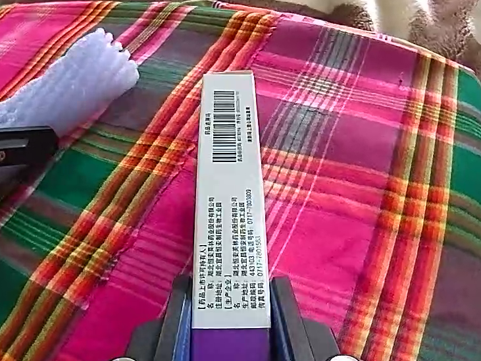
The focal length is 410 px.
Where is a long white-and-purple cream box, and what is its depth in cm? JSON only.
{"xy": [231, 201], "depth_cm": 11.7}
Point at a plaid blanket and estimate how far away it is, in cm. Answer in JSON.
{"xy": [366, 181], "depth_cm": 17.9}
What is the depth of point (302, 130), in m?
0.20
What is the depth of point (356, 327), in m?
0.14
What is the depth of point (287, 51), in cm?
24.8
